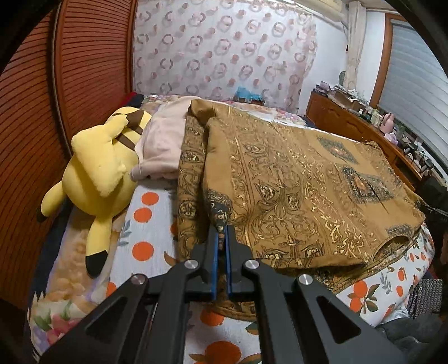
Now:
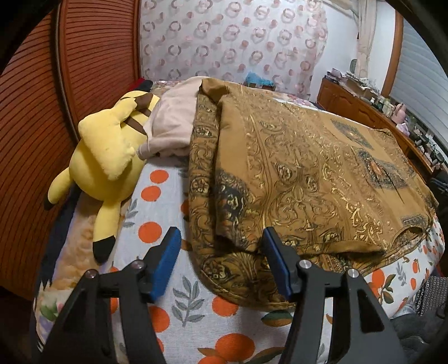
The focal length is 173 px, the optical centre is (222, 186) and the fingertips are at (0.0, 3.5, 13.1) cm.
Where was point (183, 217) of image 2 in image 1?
[172, 238]
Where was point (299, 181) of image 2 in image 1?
[281, 200]
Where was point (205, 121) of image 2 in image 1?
[193, 146]
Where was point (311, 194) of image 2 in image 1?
[293, 212]
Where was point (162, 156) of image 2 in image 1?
[153, 179]
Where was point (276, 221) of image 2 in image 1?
[259, 236]
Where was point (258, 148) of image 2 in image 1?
[241, 171]
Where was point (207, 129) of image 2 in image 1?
[195, 154]
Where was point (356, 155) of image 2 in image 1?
[339, 172]
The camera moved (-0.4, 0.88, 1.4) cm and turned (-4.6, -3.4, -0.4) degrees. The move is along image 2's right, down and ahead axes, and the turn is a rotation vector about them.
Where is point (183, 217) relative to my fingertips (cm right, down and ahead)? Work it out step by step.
Same point in image 1: (172, 238)
Lens distortion: small
Without the rotation = (172, 238) rotated by (4.6, 3.4, 0.4) degrees = (184, 222)
Disparity in y = 222 - 217 = 5 px, too small to triangulate
Estimated depth: about 14.4 cm
Right of the camera: about -3.4 cm
Down from the camera: about 2.7 cm
Offset = (right, down, depth) - fingertips = (-3.4, 2.7, 14.4) - (0.0, 3.5, 13.1) = (-3.4, -0.8, 1.3) cm
Between the fingers? no
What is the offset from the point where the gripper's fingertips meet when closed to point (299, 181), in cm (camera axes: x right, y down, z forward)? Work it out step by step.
Same point in image 1: (281, 200)
Lens distortion: small
Without the rotation = (281, 200) rotated by (4.6, 3.4, 0.4) degrees = (292, 187)
Disparity in x = 292 - 299 = -7 px, too small to triangulate
Estimated depth: about 16.1 cm
Right of the camera: about 7.7 cm
Down from the camera: about -0.5 cm
Offset = (right, down, depth) - fingertips = (7.7, -0.5, 16.1) - (0.0, 3.5, 13.1) = (7.7, -4.0, 3.0) cm
Between the fingers? no
